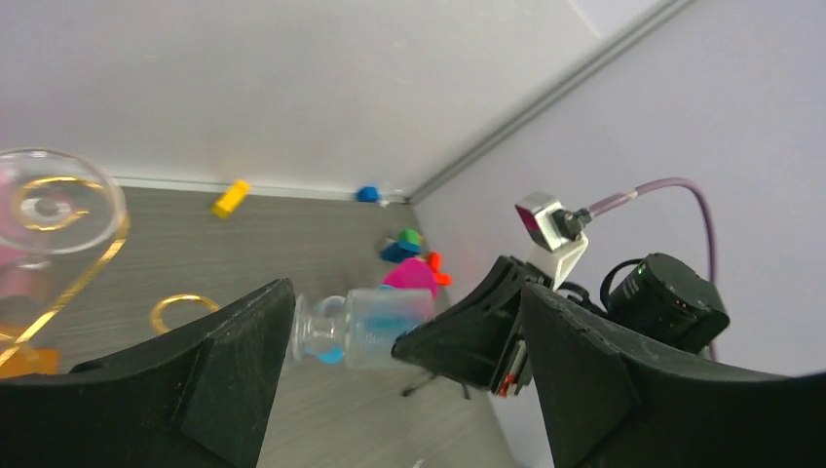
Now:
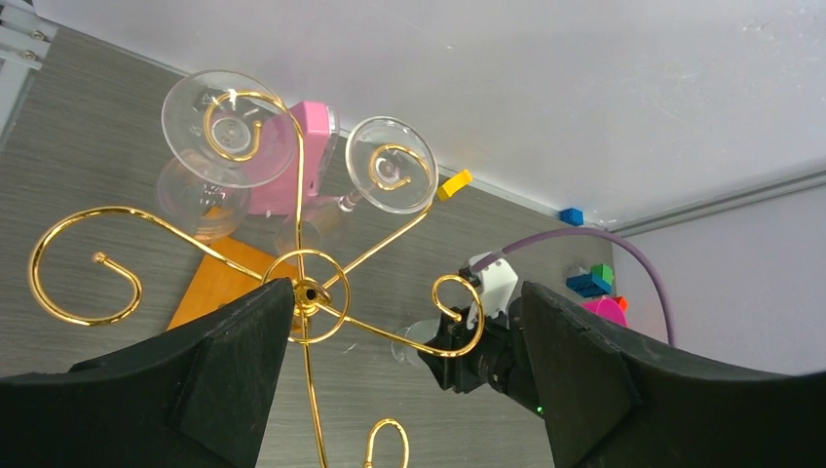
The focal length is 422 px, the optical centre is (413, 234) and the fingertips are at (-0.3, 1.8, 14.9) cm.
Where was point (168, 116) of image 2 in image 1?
out of view
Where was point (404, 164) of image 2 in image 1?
[71, 196]
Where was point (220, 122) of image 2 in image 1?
out of view
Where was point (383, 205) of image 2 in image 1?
[61, 248]
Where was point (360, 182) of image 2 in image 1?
[1, 233]
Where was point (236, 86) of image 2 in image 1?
out of view
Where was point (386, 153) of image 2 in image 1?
[36, 190]
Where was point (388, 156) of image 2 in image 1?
[41, 193]
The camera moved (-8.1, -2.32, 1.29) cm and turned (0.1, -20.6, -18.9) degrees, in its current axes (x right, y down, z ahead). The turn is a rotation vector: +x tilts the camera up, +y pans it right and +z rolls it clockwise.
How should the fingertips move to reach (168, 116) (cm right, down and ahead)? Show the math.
In image 1: out of view, so can't triangulate
Depth by eye ≈ 21.1 cm
Right of the camera = (x - centre x) · depth / focal length = (168 - 413) · 21.1 / 422 = -12.2 cm
Down from the camera = (y - centre y) · depth / focal length = (116 - 234) · 21.1 / 422 = -5.9 cm
Offset = (right, down, depth) - fingertips = (-12.2, -5.9, 21.1) - (-0.3, 1.8, 14.9) = (-11.9, -7.7, 6.2) cm
Between the fingers? no
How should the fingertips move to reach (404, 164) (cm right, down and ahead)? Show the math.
In image 1: (71, 196)
Lens distortion: small
Without the rotation = (71, 196) rotated by (-0.1, 20.6, 18.9) degrees = (294, 136)
Shift in x = 294 - 404 = -110 px
Pixels from centre = 294 - 413 = -119 px
Depth = (focal length · move right - pixels from centre · move ahead) / shift = (422 · (-8.1) - (-119) · 1.29) / (-110) = (-3418.2 - (-153.51)) / (-110) = -3264.69 / (-110) = 29.7 cm
Right of the camera = (x - centre x) · depth / focal length = (404 - 413) · 29.7 / 422 = -0.6 cm
Down from the camera = (y - centre y) · depth / focal length = (164 - 234) · 29.7 / 422 = -4.9 cm
Offset = (right, down, depth) - fingertips = (-0.6, -4.9, 29.7) - (-0.3, 1.8, 14.9) = (-0.3, -6.7, 14.8) cm
Between the fingers? no
